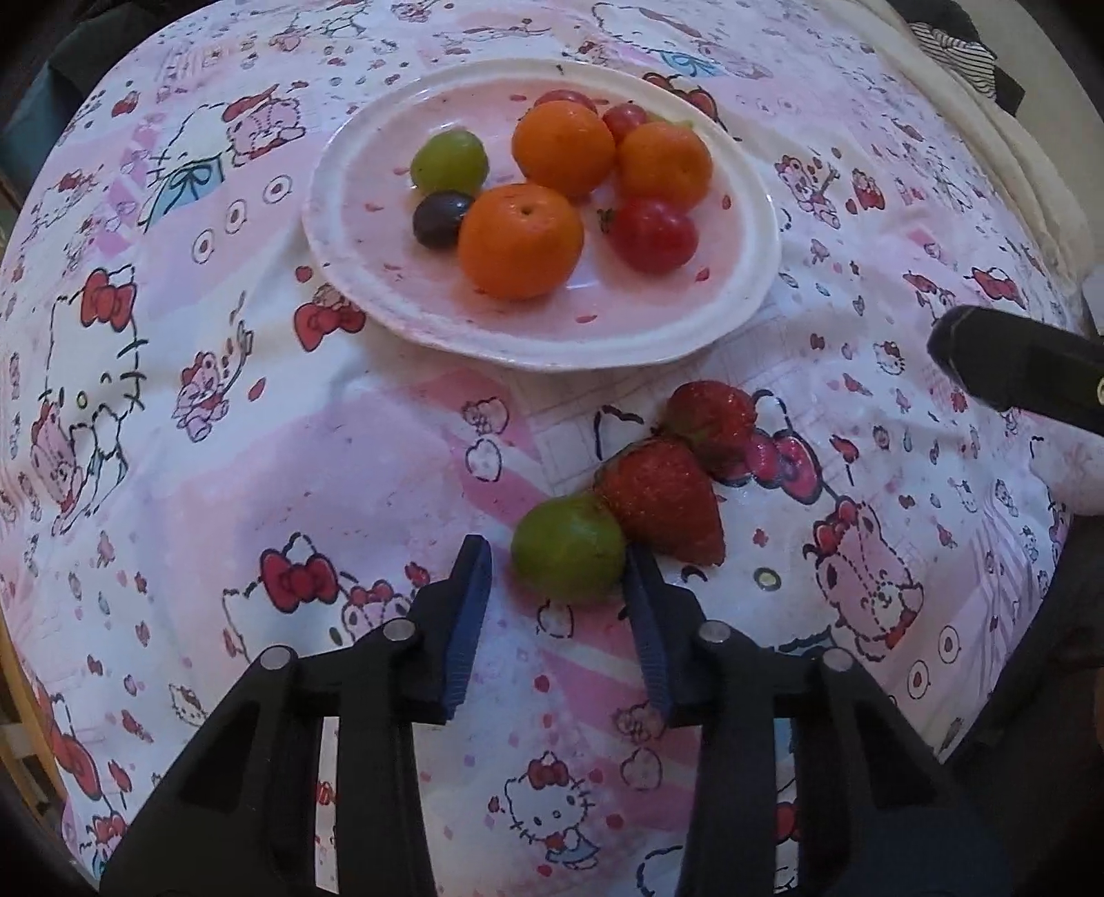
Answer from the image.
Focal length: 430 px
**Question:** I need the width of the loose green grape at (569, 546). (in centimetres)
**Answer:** 3.2 centimetres or so.

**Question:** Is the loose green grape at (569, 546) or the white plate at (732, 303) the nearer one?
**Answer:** the loose green grape

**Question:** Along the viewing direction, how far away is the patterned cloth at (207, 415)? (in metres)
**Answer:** 0.116 metres, roughly.

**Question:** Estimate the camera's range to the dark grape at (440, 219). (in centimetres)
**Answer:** I'd say 13.9 centimetres.

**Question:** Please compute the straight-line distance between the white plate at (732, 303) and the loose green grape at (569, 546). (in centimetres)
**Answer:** About 10.0 centimetres.

